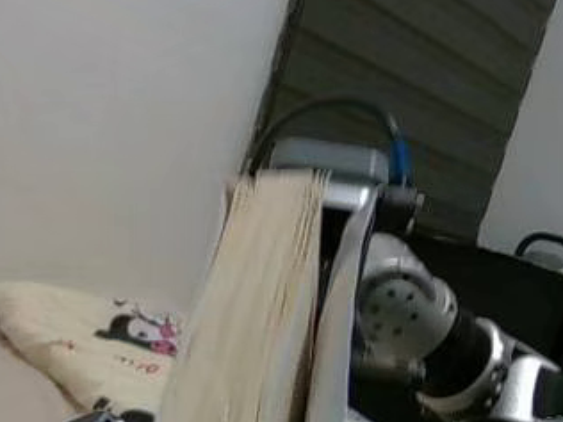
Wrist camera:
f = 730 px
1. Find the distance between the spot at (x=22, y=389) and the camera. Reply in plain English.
From the viewpoint of this photo, the spot at (x=22, y=389) is 33.5 inches away.
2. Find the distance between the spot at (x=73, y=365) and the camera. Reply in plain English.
From the viewpoint of this photo, the spot at (x=73, y=365) is 35.8 inches away.
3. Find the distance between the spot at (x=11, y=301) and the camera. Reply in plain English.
From the viewpoint of this photo, the spot at (x=11, y=301) is 40.5 inches away.
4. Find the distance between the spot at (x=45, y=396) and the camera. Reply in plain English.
From the viewpoint of this photo, the spot at (x=45, y=396) is 33.5 inches away.
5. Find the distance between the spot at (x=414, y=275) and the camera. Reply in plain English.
From the viewpoint of this photo, the spot at (x=414, y=275) is 14.8 inches away.
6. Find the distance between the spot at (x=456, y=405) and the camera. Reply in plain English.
From the viewpoint of this photo, the spot at (x=456, y=405) is 16.2 inches away.
